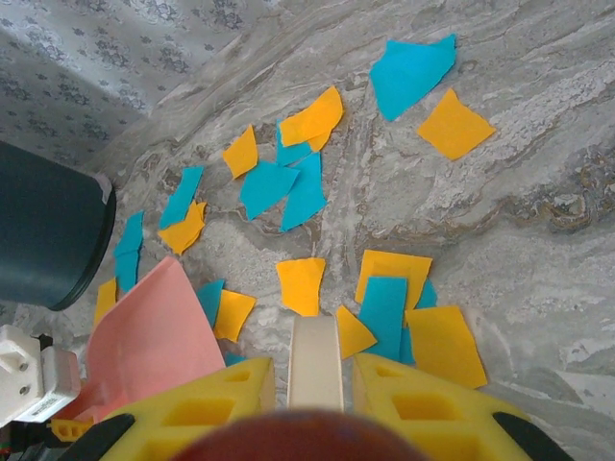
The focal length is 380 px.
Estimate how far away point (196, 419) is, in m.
0.073
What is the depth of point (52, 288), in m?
0.553
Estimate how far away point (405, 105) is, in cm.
31.2
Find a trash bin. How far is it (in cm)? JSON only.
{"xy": [56, 208], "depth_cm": 53.0}
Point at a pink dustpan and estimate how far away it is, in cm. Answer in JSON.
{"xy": [152, 345], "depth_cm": 38.7}
